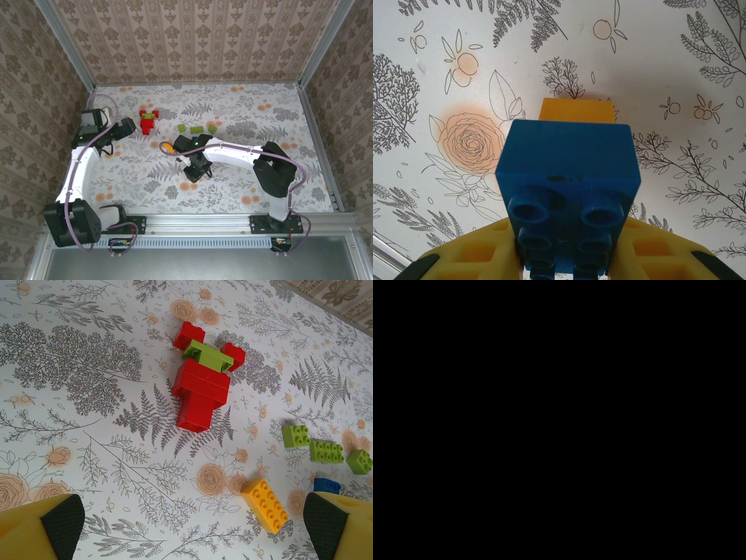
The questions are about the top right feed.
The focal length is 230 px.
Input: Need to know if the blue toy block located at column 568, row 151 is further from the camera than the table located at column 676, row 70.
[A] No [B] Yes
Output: A
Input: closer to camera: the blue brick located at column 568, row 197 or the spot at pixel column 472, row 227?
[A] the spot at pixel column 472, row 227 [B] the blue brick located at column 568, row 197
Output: B
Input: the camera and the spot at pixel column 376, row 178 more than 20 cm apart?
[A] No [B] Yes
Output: A
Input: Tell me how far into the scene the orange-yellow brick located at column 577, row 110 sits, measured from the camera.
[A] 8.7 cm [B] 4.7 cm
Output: A
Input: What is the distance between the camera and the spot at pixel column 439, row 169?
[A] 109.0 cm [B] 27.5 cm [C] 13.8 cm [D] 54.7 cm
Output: C
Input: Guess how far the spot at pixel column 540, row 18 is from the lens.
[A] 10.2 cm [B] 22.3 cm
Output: A
